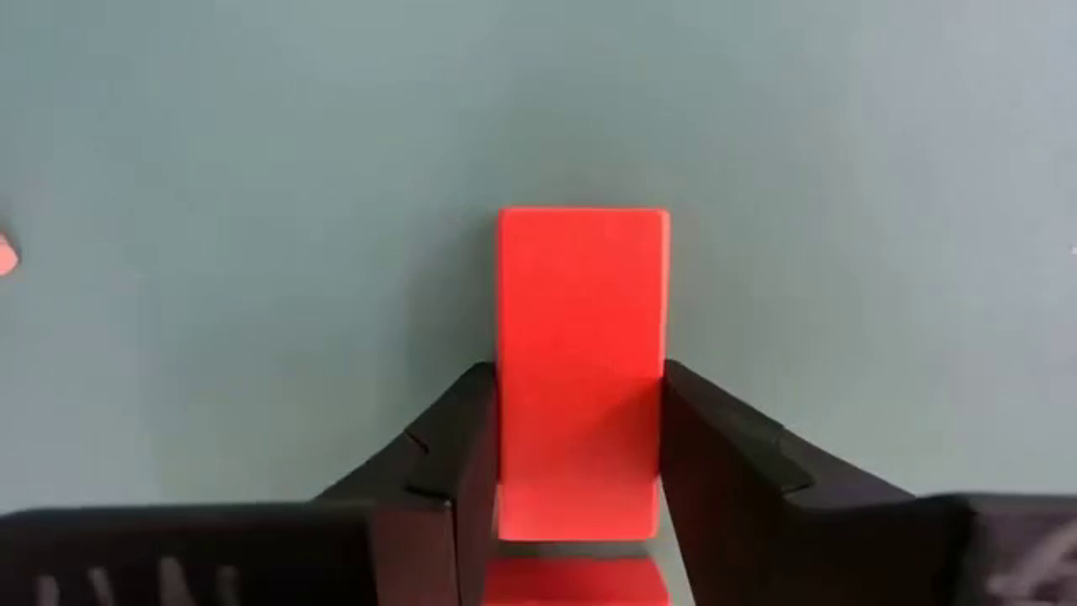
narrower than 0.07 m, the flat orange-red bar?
Yep.
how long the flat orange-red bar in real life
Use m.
About 0.059 m.
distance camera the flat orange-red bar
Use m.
About 0.096 m.
